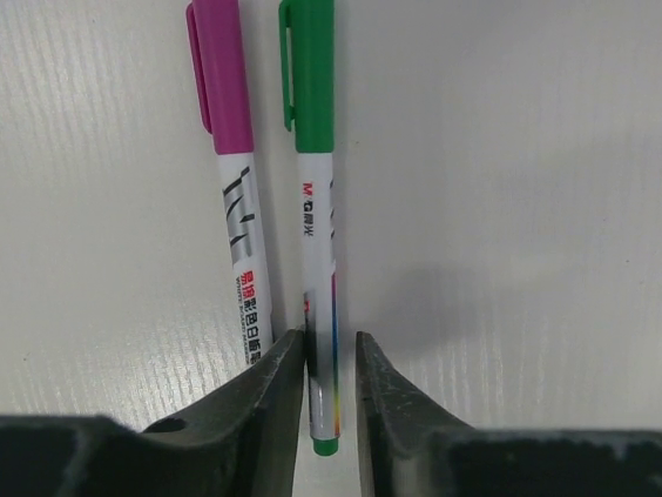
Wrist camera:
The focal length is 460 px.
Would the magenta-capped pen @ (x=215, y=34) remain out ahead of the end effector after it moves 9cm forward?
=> No.
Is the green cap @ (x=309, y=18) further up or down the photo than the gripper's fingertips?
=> The green cap @ (x=309, y=18) is further up in the photo.
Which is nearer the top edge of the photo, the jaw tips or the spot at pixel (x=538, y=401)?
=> The jaw tips are nearer the top of the photo than the spot at pixel (x=538, y=401).
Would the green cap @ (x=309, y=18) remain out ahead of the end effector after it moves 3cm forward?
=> Yes.
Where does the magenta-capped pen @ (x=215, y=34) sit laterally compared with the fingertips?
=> The left/right gap between the gripper fingers and the magenta-capped pen @ (x=215, y=34) measures 3.7cm to the left.
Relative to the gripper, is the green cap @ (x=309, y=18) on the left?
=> Yes.
